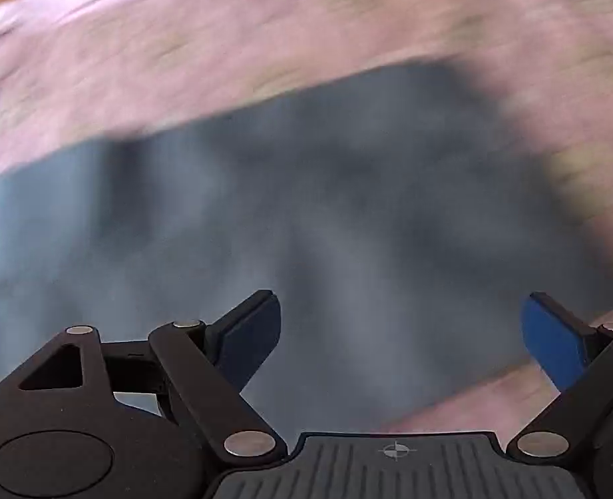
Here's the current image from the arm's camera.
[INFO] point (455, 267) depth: 281 mm
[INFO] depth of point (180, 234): 322 mm
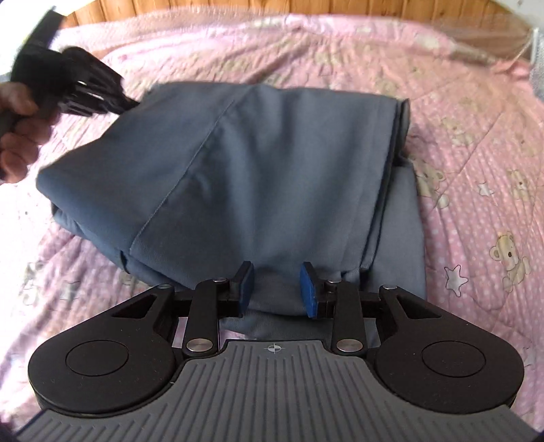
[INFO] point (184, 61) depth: 404 mm
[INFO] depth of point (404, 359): 51 mm
